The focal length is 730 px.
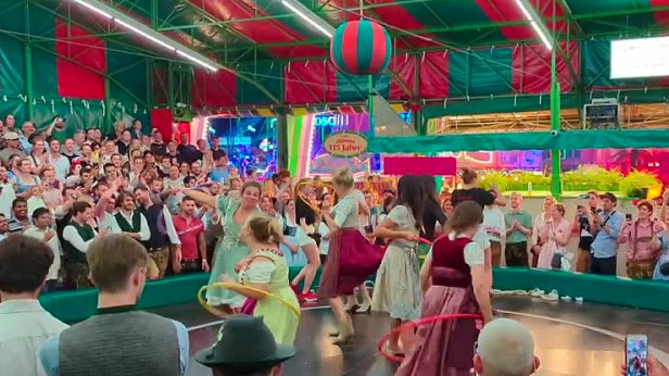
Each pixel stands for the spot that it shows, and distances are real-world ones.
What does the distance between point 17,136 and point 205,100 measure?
8.36 meters

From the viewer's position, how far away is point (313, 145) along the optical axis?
20716 mm

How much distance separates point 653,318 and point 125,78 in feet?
50.9

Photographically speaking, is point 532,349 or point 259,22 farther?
point 259,22

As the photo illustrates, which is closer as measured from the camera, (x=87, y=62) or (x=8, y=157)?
(x=8, y=157)

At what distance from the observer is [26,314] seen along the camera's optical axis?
2.53 meters

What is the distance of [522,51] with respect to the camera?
56.7ft

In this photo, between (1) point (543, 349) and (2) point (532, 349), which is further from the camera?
(1) point (543, 349)

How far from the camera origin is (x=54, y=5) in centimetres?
1763

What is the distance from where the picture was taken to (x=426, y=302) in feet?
16.0

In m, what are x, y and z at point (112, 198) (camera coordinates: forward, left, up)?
(9.03, 2.71, -0.13)

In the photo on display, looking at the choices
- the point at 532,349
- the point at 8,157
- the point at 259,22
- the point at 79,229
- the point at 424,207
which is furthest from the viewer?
the point at 259,22

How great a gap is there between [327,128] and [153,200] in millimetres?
11123

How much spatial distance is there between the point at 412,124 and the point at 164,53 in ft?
22.9

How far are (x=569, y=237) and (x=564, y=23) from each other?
7.79 m

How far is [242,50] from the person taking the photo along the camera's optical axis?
1996 cm

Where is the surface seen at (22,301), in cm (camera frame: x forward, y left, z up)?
(253, 107, -39)

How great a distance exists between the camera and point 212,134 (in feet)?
70.2

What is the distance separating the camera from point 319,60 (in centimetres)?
1949

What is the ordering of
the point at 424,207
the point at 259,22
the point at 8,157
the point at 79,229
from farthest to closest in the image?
the point at 259,22
the point at 8,157
the point at 79,229
the point at 424,207

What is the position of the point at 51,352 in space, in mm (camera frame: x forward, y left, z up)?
(2373, 910, -530)

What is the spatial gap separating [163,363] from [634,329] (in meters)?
6.88

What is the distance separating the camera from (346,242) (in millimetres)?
7385
